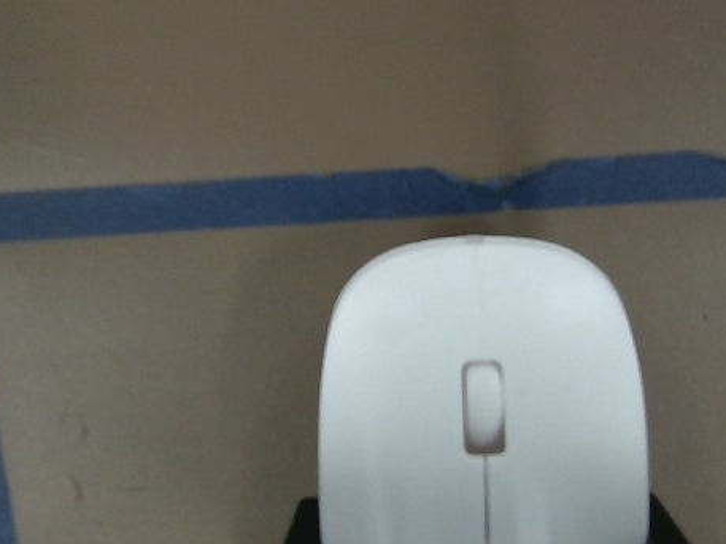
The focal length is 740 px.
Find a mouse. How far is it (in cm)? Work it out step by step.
Position in the image: (483, 430)
Edges: (320, 442), (645, 442)
Span in the image = 645 − 320 = 325 px
Real span ≈ 6.1 cm
Distance from the camera = focal length × real span / span in the image = 740 × 6.1 / 325 = 13.9 cm
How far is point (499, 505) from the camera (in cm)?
13.9
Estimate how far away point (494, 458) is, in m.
0.14
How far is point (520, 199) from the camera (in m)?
0.17
